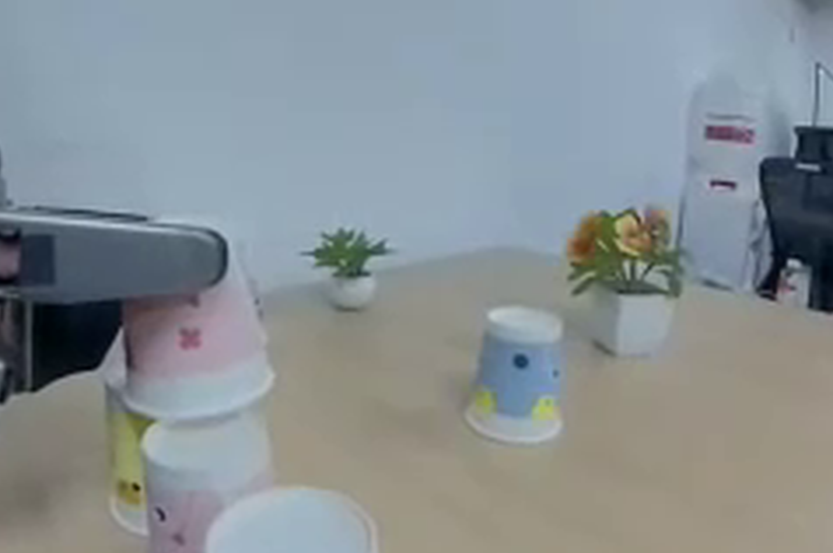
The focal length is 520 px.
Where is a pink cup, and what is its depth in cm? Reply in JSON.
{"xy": [197, 362], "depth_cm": 20.8}
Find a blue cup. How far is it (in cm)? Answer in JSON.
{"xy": [519, 376], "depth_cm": 35.4}
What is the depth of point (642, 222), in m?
0.49
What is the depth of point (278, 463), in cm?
34.6
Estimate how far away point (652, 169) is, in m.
1.68
